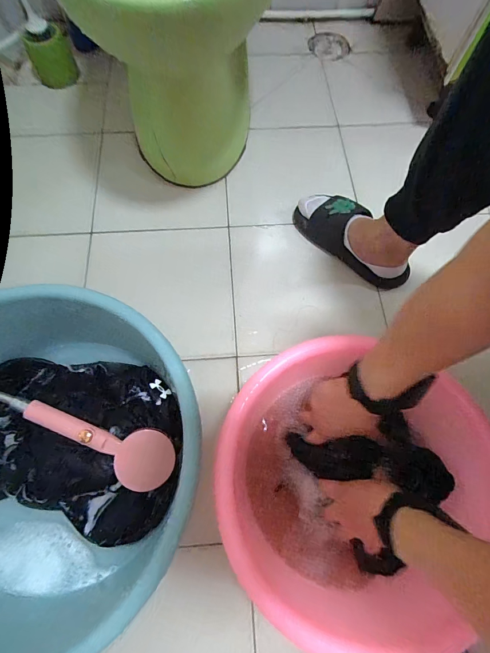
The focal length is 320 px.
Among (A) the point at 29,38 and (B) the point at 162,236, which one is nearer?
(B) the point at 162,236

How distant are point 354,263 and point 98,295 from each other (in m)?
0.485

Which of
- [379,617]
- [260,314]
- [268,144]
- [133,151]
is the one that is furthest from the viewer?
[268,144]

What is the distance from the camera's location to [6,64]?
85.2 cm

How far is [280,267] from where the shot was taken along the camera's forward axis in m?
0.682

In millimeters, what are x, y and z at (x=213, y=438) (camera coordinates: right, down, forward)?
(-56, 197, 566)

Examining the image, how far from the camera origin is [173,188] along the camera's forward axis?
2.508 feet

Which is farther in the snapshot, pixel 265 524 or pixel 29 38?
pixel 29 38

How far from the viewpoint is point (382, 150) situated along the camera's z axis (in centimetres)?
86.6

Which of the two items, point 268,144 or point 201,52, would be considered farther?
point 268,144

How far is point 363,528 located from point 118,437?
371mm

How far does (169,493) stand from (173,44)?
654 millimetres

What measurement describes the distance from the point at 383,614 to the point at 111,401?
18.62 inches

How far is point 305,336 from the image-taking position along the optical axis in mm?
631

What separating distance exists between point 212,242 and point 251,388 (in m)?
0.352

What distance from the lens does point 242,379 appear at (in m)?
0.602

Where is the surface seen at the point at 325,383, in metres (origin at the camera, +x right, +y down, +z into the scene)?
(0.119, 0.085, 0.481)

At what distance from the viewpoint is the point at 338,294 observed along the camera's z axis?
660 mm

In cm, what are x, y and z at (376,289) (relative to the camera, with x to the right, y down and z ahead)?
(27.0, -7.7, 66.6)

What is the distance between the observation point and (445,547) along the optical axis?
28.1cm

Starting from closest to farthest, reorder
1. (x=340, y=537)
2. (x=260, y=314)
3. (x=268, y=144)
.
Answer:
(x=340, y=537) < (x=260, y=314) < (x=268, y=144)

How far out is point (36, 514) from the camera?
19.56 inches

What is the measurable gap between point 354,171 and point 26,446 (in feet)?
3.280
